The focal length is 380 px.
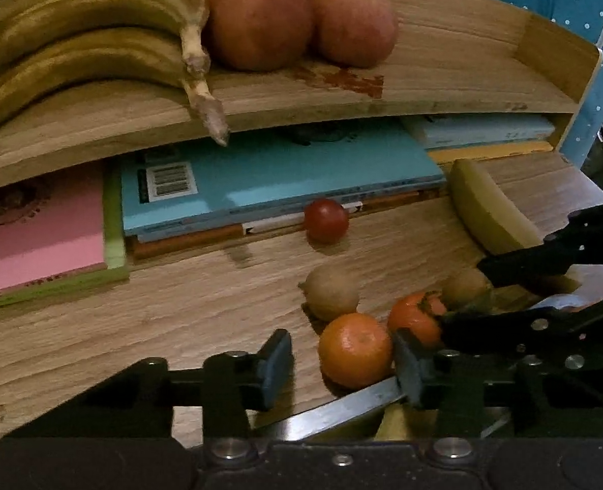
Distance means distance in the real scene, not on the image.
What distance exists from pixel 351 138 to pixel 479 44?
0.213 meters

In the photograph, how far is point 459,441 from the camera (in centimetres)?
5.7

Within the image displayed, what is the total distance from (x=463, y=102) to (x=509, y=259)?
0.127m

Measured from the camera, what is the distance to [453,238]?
0.775 feet

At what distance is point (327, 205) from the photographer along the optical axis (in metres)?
0.212

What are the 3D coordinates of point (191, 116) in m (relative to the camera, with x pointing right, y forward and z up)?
(-0.056, 0.178, 0.064)

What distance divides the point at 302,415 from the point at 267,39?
7.60 inches

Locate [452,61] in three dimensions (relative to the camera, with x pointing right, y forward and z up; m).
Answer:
(0.130, 0.291, 0.164)

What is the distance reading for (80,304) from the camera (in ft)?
0.565

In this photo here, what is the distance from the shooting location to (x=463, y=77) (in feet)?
0.903

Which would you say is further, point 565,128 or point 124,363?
point 565,128

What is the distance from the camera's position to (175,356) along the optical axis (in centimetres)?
16.3

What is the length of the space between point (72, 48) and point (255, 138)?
0.444ft

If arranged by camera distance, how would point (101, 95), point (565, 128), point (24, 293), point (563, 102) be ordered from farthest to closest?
point (565, 128) → point (563, 102) → point (101, 95) → point (24, 293)

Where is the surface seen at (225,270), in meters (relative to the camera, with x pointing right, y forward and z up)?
(-0.041, 0.200, -0.013)

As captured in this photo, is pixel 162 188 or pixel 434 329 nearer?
pixel 434 329

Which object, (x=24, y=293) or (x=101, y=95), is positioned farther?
(x=101, y=95)

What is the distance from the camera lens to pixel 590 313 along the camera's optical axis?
0.344ft

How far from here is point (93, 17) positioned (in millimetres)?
166

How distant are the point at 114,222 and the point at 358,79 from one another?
17.5cm

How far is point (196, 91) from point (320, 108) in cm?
7.1

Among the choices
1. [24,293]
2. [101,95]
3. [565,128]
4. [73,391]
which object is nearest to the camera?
[73,391]

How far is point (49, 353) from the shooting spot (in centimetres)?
15.1
